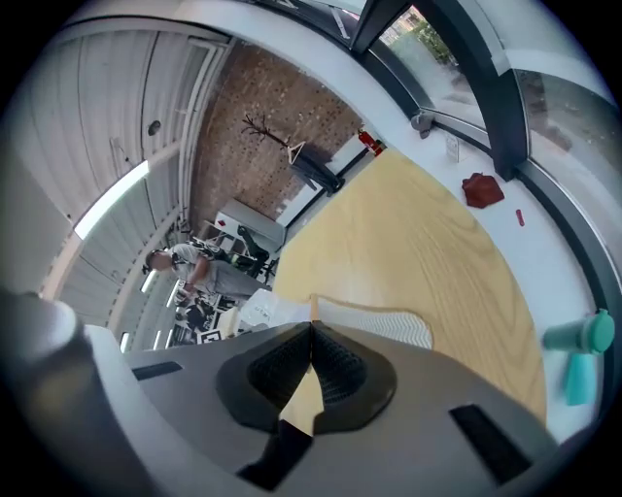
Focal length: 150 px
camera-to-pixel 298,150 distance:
186 centimeters.
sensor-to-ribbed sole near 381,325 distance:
18 centimeters.
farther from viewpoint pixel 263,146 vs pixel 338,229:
Pixel 263,146.
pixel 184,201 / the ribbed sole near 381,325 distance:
412 centimeters.
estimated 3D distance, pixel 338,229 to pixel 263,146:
255 centimeters.
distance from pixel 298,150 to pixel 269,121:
70 centimeters.
